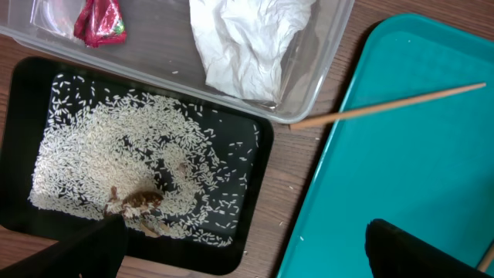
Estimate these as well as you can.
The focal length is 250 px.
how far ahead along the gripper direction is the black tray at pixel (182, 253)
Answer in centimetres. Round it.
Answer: 15 cm
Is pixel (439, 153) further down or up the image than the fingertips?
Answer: Up
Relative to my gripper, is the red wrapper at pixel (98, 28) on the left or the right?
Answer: Left
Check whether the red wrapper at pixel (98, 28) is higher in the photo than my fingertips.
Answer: Yes
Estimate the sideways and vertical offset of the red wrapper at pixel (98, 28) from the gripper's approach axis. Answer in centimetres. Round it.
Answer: Left: 16 cm; up: 6 cm
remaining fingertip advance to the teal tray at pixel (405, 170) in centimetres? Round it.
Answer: 19 cm
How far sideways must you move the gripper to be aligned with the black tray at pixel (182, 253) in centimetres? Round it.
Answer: Left: 8 cm
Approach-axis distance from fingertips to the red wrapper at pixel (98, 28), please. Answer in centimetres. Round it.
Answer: 21 cm
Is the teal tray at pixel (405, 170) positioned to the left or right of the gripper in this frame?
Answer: Right
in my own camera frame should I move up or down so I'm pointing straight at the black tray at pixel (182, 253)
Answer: Down
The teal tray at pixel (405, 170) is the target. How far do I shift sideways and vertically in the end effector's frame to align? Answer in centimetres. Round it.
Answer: Right: 20 cm; down: 10 cm
